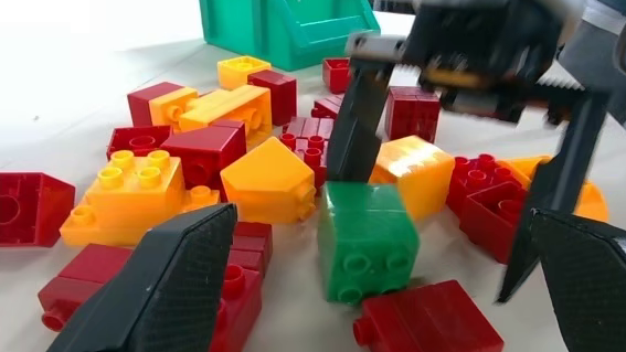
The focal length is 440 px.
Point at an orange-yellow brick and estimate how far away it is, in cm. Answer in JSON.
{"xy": [268, 181], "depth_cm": 19.2}
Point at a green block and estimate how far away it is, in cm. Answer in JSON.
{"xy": [367, 236], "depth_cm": 15.1}
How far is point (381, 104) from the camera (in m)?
0.194
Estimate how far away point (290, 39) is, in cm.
41.3
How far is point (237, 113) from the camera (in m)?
0.256
